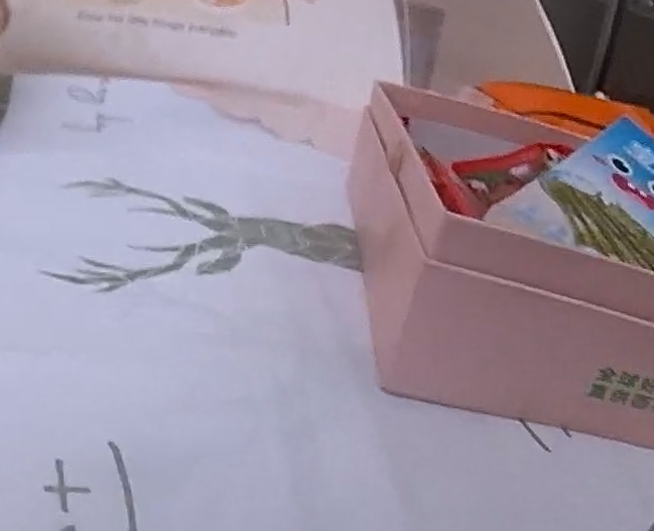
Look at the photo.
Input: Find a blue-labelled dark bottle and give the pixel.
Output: I can't find the blue-labelled dark bottle in this picture.
Input: Where in the image can you see a blue-and-white pack?
Output: column 639, row 208
Input: Locate an orange pack and estimate the distance from the camera (centimeters).
Output: column 538, row 102, 45.3 cm
Input: Give the pixel coordinates of the pink box.
Output: column 609, row 339
Input: Give me the depth of the point at column 637, row 386. Use centimeters.
Output: Somewhere near 26.3 cm.
